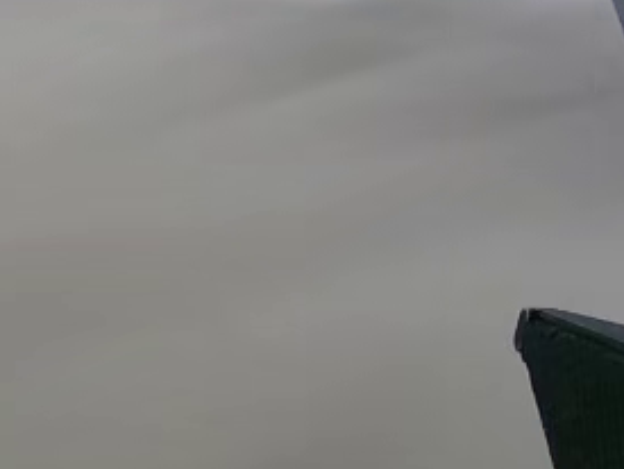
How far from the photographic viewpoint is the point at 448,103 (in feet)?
1.076

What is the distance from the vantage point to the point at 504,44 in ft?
1.229

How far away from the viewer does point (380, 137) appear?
305 millimetres

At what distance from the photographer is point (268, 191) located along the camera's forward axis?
27.3 centimetres

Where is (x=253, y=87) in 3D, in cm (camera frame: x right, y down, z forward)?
(-2.2, -5.4, 33.5)

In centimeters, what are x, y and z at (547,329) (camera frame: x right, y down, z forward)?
(2.5, 1.0, 10.2)

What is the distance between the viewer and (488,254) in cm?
25.0

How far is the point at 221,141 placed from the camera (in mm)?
299

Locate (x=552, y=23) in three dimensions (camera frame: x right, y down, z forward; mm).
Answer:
(97, -87, 395)

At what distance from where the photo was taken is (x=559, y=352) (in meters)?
0.099

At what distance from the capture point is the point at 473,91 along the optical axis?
0.337 meters

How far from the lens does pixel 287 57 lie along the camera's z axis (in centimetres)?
35.8
